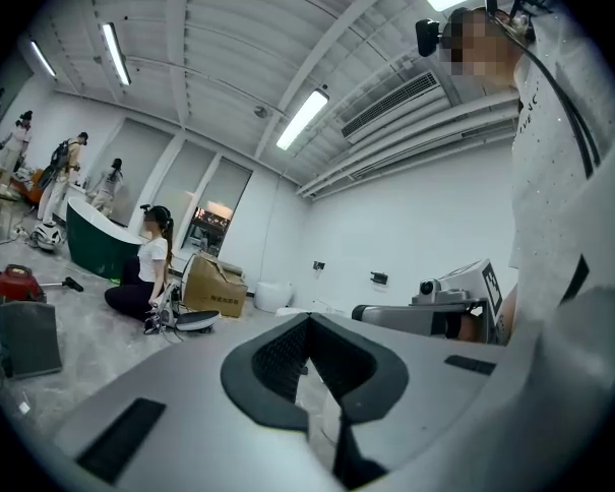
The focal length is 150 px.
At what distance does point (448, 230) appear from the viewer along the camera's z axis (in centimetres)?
111.1

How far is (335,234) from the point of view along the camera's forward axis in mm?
2525

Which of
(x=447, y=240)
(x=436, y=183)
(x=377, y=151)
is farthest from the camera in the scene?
(x=377, y=151)

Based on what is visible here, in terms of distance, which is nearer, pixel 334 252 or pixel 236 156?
pixel 334 252

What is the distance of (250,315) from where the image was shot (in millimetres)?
2143

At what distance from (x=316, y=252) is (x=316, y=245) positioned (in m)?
0.154

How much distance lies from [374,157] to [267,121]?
1766mm

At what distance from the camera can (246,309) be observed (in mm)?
2305

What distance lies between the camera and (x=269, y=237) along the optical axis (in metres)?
3.272

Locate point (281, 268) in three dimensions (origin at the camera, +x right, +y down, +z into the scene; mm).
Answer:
(-591, 515, 3385)

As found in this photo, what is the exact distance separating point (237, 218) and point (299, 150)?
179.3 centimetres

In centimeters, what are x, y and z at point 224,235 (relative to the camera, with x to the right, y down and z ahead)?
(-169.8, -20.8, 289.6)

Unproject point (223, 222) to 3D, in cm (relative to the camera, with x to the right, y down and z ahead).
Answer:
(-172.9, -48.0, 288.8)

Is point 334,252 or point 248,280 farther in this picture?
point 248,280

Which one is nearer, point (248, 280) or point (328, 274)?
point (328, 274)

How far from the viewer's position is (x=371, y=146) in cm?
164.9

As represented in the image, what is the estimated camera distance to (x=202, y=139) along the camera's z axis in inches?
95.89

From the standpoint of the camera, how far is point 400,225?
1593mm

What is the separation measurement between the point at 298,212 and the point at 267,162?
134.0 centimetres

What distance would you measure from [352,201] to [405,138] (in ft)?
4.055

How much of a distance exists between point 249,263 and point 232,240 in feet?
1.951

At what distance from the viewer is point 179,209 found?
242.4 cm

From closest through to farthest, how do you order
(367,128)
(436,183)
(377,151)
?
(436,183)
(367,128)
(377,151)
